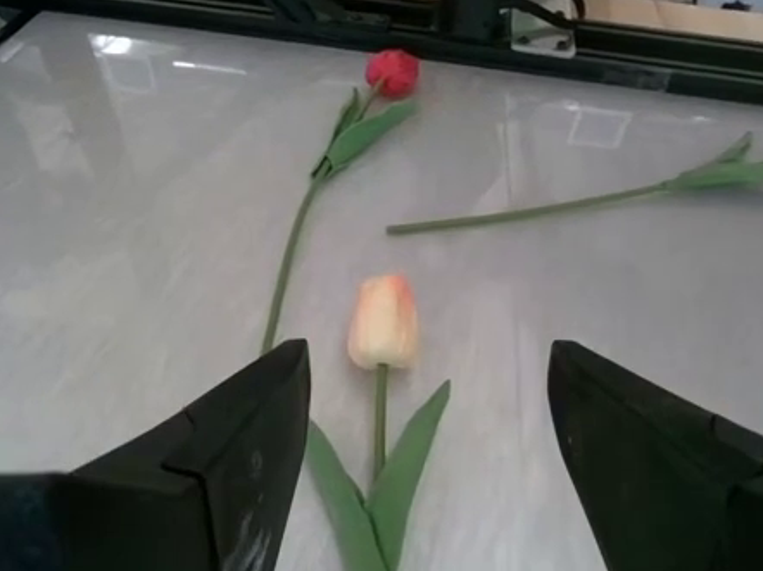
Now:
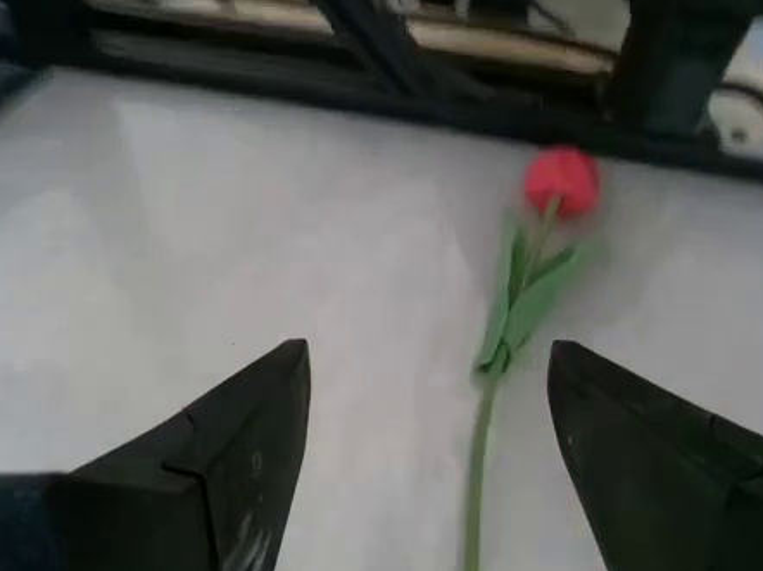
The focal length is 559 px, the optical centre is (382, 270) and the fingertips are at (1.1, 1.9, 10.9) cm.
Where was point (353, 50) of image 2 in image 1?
out of view
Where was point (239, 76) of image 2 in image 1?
[172, 10]
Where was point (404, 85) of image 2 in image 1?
[290, 13]
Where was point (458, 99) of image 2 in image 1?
[328, 22]
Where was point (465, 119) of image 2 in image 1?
[335, 38]
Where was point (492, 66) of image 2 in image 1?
out of view
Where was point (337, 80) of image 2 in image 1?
[242, 11]
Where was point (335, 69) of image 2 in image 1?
[241, 3]
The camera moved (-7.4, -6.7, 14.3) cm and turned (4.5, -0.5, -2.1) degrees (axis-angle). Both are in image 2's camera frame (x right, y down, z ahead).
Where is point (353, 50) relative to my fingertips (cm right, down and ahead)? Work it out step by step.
Match in image 1: out of view, so can't triangulate
Depth by eye ≈ 31.3 cm
Right of the camera = (x − centre x) × depth / focal length = (353 − 382) × 31.3 / 559 = -1.6 cm
Down from the camera = (y − centre y) × depth / focal length = (50 − 270) × 31.3 / 559 = -12.3 cm
Offset = (right, down, depth) − fingertips = (-1.6, -12.3, 31.3) − (1.1, 1.9, 10.9) = (-2.7, -14.2, 20.4) cm
If I closed now, would that point be between the fingertips? no
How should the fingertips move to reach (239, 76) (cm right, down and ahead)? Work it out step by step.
Match in image 1: (172, 10)
Lens distortion: small
Corrected for the turn = (172, 10) rotated by (-4.5, 0.5, 2.1) degrees = (193, 55)
Disparity in x = 193 − 239 = -46 px
Pixels from centre = 193 − 382 = -189 px
Depth = (focal length × move right − pixels from centre × move ahead) / disparity = (559 × (-7.4) − (-189) × 14.3) / (-46) = (-4136.6 − (-2702.7)) / (-46) = -1433.9 / (-46) = 31.2 cm
Right of the camera = (x − centre x) × depth / focal length = (239 − 382) × 31.2 / 559 = -8.0 cm
Down from the camera = (y − centre y) × depth / focal length = (76 − 270) × 31.2 / 559 = -10.8 cm
Offset = (right, down, depth) − fingertips = (-8.0, -10.8, 31.2) − (1.1, 1.9, 10.9) = (-9.1, -12.7, 20.3) cm
If I closed now, would that point be between the fingertips? no
